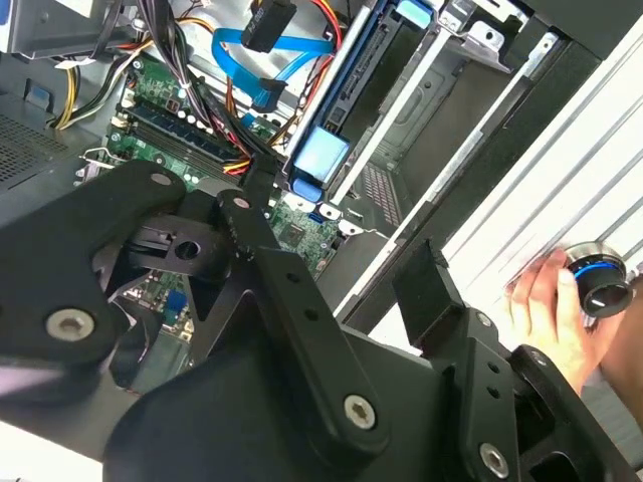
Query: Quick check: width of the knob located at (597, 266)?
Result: 5.0 cm
